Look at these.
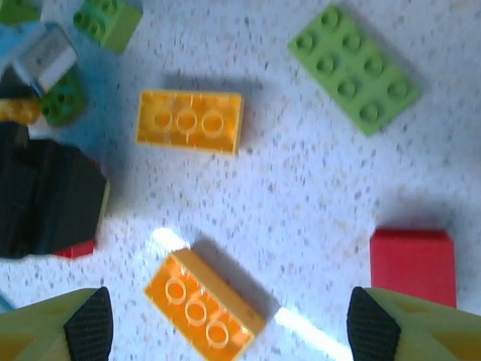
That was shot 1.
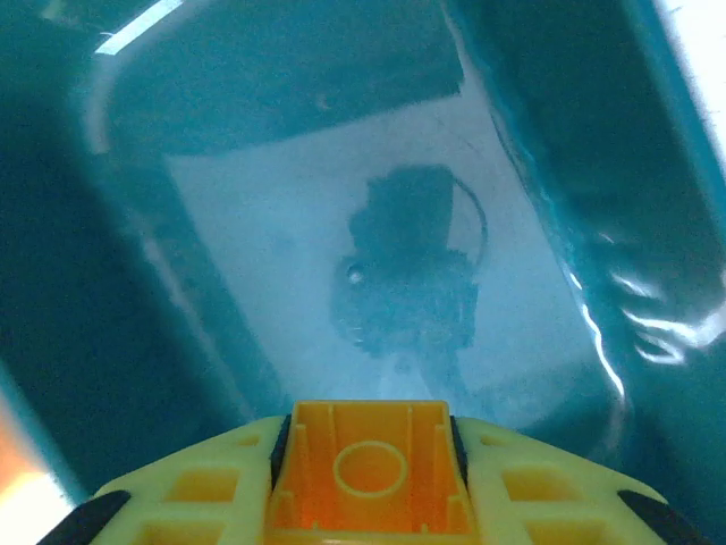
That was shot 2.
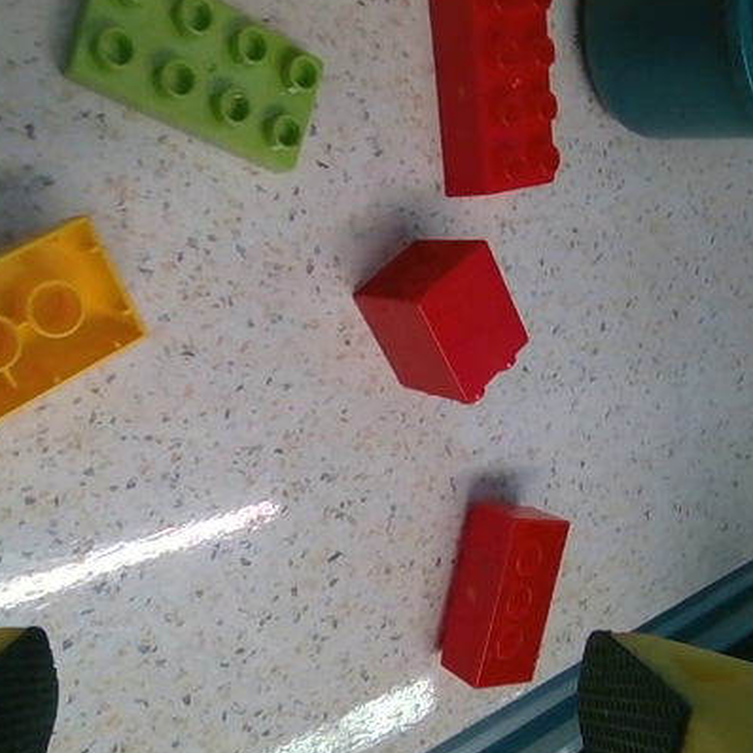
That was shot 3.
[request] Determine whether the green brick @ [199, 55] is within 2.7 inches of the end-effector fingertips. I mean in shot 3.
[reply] No
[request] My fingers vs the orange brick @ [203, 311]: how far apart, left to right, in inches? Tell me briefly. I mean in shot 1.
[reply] 0.5 inches to the left, more or less.
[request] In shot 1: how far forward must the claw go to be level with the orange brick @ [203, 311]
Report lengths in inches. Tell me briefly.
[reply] 3.4 inches along the approach axis.
